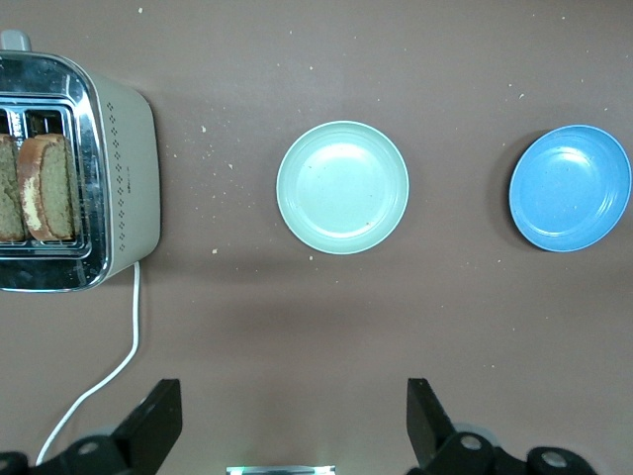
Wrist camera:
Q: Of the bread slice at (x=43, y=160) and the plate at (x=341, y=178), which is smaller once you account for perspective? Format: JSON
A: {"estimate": "bread slice"}
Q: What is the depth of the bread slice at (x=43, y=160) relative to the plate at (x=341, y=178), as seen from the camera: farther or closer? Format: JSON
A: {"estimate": "closer"}
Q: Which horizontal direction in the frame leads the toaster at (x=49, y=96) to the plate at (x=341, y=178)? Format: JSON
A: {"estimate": "right"}
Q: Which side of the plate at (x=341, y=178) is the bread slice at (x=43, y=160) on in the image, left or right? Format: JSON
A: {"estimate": "left"}
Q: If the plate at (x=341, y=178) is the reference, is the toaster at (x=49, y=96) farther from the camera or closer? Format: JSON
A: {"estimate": "closer"}
